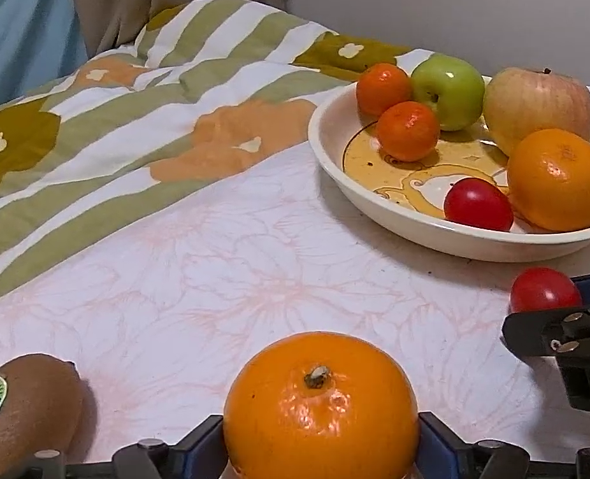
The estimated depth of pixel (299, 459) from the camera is 11.4 cm.
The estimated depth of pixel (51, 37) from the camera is 116.8 cm.
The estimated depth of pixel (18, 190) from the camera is 64.8 cm.
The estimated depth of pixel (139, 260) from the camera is 24.4 cm.
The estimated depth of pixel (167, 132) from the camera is 71.0 cm.
